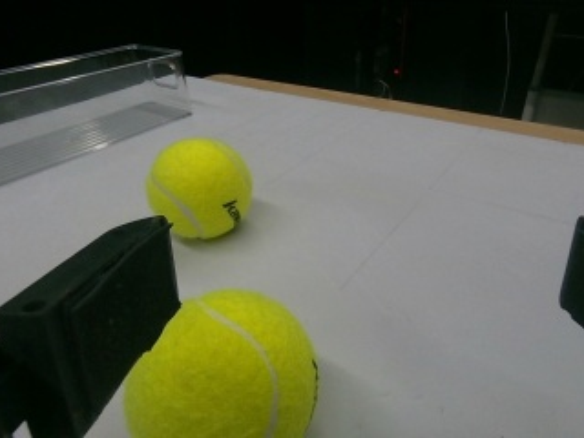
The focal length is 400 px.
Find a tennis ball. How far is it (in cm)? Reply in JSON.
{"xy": [199, 177], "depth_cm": 23.6}
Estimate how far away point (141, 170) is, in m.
0.360
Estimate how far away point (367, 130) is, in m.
0.425
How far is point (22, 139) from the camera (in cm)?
34.4
